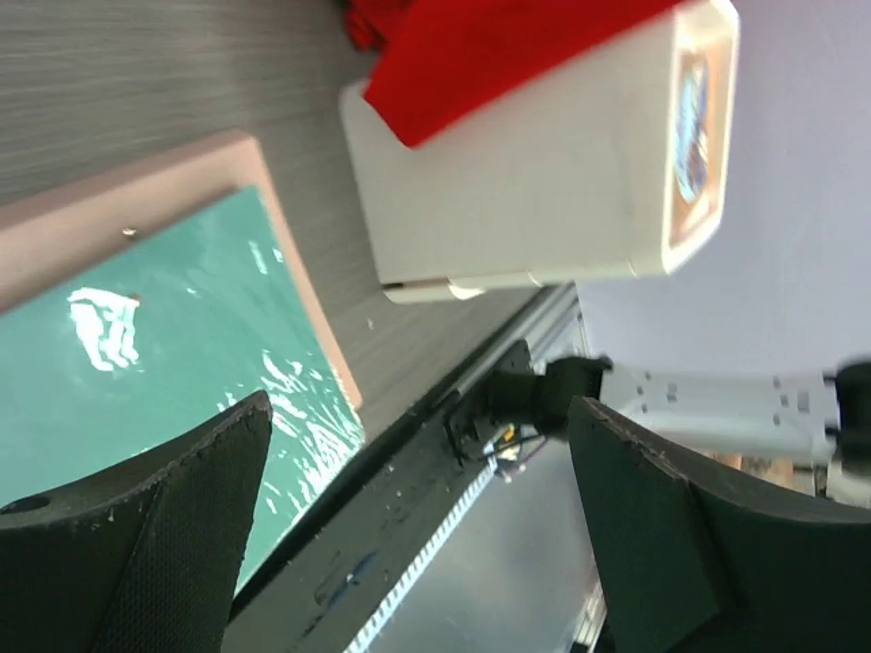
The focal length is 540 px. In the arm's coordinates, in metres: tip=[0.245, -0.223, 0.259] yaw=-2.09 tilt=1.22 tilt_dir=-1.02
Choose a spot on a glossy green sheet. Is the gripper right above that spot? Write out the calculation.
Glossy green sheet: at (125, 357)
Spot straight below the gripper: (100, 387)
Error right in the picture: about 0.012 m
Error up in the picture: about 0.016 m
Picture right, in the arm's axes = (cos(yaw), sin(yaw)) = (cos(-2.09), sin(-2.09)) = (-0.496, -0.868)
Picture up, in the arm's axes = (-sin(yaw), cos(yaw)) = (0.868, -0.496)
Move = error right * picture right + error up * picture up = 0.012 * (-0.496, -0.868) + 0.016 * (0.868, -0.496) = (0.008, -0.018) m
New position = tip + move = (0.245, -0.223) + (0.008, -0.018) = (0.253, -0.241) m
Length of the move = sqrt(0.008^2 + (-0.018)^2) = 0.01970 m
Lined up (within 0.02 m)? 0.01970 < 0.02, so yes
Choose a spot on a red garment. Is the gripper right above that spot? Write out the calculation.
Red garment: at (457, 53)
Spot straight below the gripper: (100, 387)
Error right in the picture: about 0.165 m
Error up in the picture: about 0.226 m
Picture right, in the arm's axes = (cos(yaw), sin(yaw)) = (cos(-2.09), sin(-2.09)) = (-0.496, -0.868)
Picture up, in the arm's axes = (-sin(yaw), cos(yaw)) = (0.868, -0.496)
Move = error right * picture right + error up * picture up = 0.165 * (-0.496, -0.868) + 0.226 * (0.868, -0.496) = (0.114, -0.255) m
New position = tip + move = (0.245, -0.223) + (0.114, -0.255) = (0.359, -0.478) m
Length of the move = sqrt(0.114^2 + (-0.255)^2) = 0.279 m
Lined up (within 0.02 m)? 0.279 >= 0.02, so no
